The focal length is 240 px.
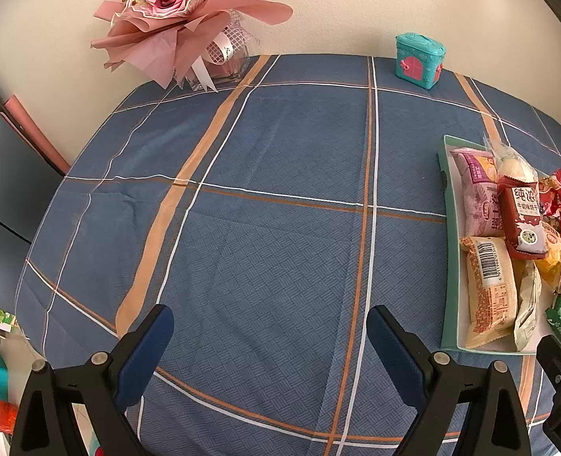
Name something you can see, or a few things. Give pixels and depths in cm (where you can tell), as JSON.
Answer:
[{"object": "snack tray", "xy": [452, 243], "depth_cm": 18.0}, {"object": "pink bouquet", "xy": [175, 14]}, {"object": "blue plaid tablecloth", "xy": [270, 204], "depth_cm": 25.3}, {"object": "teal toy box", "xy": [420, 60], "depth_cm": 27.9}]

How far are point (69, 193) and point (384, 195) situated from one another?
554 mm

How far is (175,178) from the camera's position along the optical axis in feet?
0.978

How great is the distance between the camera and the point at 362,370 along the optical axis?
0.162 metres

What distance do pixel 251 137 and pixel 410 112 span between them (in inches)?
9.12

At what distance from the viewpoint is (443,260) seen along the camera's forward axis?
7.54 inches

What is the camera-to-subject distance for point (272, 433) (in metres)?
0.144

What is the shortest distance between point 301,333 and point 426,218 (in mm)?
164

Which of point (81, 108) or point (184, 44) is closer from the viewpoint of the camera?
point (184, 44)

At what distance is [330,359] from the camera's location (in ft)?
0.560

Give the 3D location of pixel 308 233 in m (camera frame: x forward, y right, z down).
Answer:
(0.229, 0.027, 0.005)

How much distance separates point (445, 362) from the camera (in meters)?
0.061

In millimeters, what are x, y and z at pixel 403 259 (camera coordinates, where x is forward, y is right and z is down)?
(201, 112, 27)

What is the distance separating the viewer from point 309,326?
188 millimetres

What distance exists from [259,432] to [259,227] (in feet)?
0.629

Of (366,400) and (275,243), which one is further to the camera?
(275,243)

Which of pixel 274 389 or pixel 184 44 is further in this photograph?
pixel 184 44

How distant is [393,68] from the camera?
360 mm
